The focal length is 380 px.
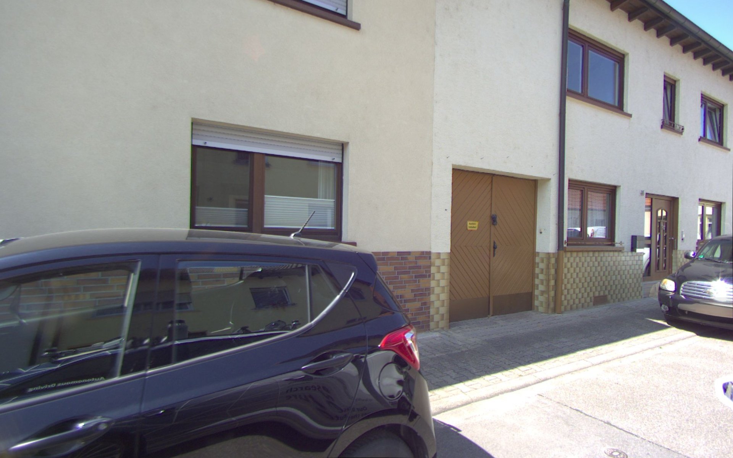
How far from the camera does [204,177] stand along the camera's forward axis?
7.68m

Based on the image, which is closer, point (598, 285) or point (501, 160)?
point (501, 160)

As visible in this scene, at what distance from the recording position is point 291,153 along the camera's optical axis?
4.67 meters

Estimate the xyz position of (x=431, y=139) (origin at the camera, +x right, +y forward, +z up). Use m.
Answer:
(0.94, 5.64, 1.33)

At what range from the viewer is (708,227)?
11713 millimetres

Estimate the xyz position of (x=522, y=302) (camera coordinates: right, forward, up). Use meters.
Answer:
(3.00, 7.36, -1.33)

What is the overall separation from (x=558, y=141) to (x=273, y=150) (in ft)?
17.5

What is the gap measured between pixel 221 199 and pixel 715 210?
563 inches

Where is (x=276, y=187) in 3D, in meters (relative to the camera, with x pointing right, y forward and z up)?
(-2.08, 8.43, 0.96)

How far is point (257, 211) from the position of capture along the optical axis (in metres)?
4.54

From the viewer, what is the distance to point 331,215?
5.06 m

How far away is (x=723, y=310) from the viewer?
18.1 ft

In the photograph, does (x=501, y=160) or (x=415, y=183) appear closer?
(x=415, y=183)

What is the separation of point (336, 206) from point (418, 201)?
128 cm

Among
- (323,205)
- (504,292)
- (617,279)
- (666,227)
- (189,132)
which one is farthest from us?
(666,227)

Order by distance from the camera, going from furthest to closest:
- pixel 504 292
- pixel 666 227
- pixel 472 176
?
pixel 666 227 → pixel 504 292 → pixel 472 176

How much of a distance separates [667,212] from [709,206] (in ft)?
10.9

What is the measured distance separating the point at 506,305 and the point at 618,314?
6.69ft

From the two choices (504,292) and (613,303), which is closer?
(504,292)

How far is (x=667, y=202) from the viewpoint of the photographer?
9943mm

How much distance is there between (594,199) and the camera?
339 inches

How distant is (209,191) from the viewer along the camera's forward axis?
7.71 m

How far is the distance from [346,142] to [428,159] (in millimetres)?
1409
